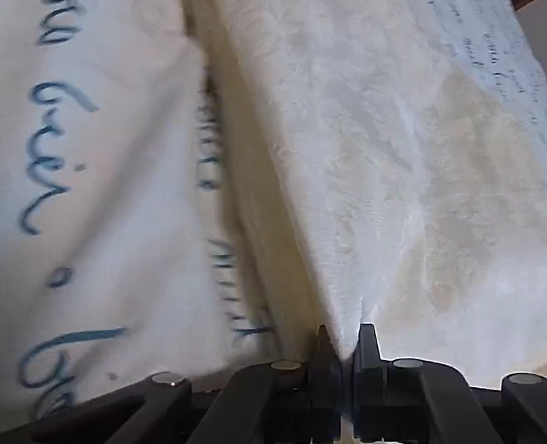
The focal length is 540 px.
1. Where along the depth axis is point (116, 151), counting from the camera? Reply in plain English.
About 5.0 inches.
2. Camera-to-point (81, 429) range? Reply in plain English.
Estimated at 2.9 inches.
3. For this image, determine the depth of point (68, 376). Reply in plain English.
4.0 inches, roughly.
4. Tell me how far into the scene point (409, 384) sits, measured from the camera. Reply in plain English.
Depth: 4.0 inches.
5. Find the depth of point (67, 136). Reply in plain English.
Its depth is about 4.6 inches.
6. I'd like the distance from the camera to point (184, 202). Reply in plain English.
5.5 inches or so.
